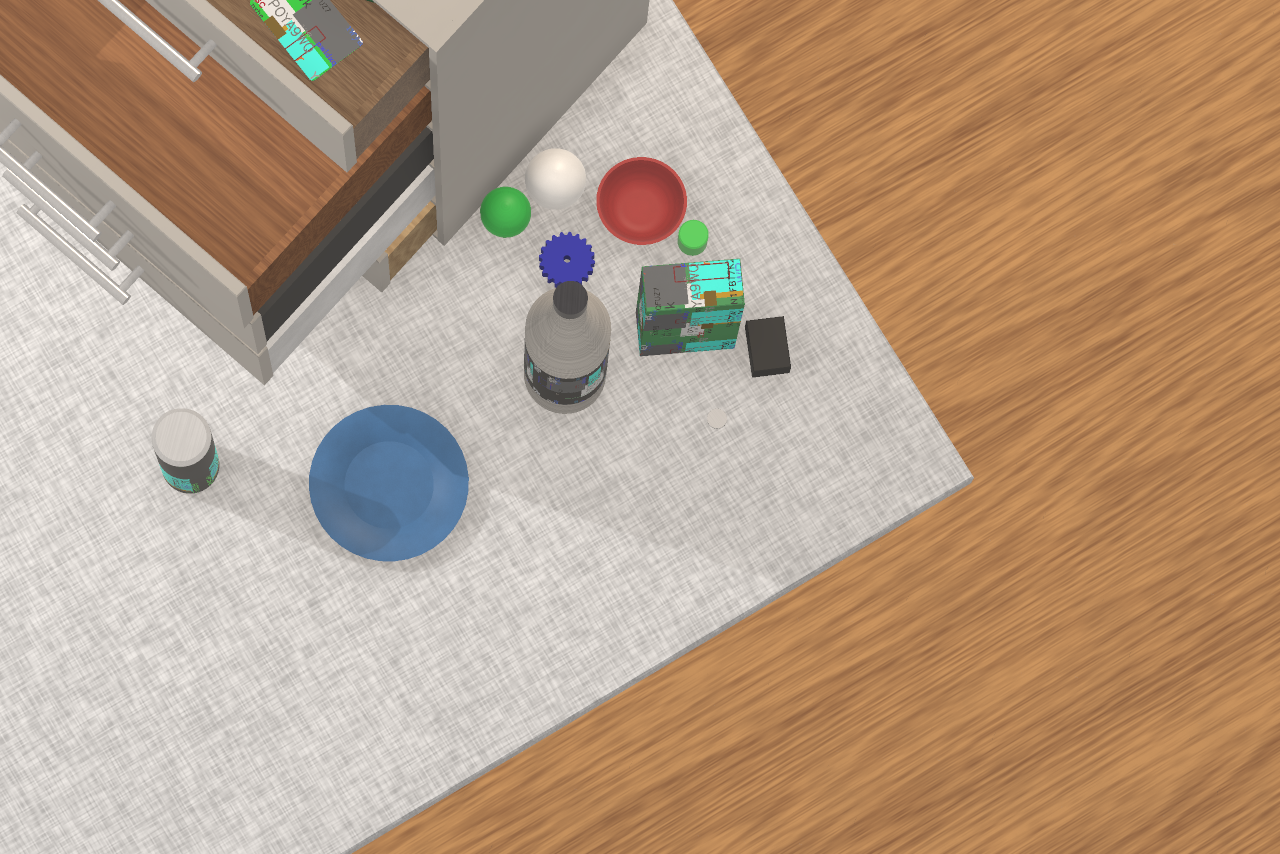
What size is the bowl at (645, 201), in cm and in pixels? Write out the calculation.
True size ≈ 8.3 cm
Edges: (596, 201), (686, 201)
Size in the image = 686 − 596 = 90 px
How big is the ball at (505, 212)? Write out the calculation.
True size ≈ 4.6 cm
Edges: (505, 187), (505, 237)
Size in the image = 237 − 187 = 50 px
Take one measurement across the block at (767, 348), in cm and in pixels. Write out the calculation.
True size ≈ 5.2 cm
Edges: (764, 319), (771, 374)
Size in the image = √((771 − 764)² + (374 − 319)²) = 55 px
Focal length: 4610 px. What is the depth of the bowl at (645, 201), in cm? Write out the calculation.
Depth = focal length × true size ÷ size in the image = 4610 × 8.3 ÷ 90 = 425.1 cm
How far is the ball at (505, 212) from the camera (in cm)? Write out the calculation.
Depth = focal length × true size ÷ size in the image = 4610 × 4.6 ÷ 50 = 424.1 cm
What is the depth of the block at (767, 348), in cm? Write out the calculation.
Depth = focal length × true size ÷ size in the image = 4610 × 5.2 ÷ 55 = 435.9 cm
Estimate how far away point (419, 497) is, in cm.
421.6
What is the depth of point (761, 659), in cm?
502.5
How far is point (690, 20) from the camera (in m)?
5.171
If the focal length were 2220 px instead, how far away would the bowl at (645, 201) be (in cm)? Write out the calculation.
Depth = focal length × true size ÷ size in the image = 2220 × 8.3 ÷ 90 = 204.7 cm
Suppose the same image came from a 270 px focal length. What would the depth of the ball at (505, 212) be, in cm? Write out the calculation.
Depth = focal length × true size ÷ size in the image = 270 × 4.6 ÷ 50 = 24.8 cm
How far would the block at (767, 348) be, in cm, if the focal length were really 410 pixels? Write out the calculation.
Depth = focal length × true size ÷ size in the image = 410 × 5.2 ÷ 55 = 38.8 cm
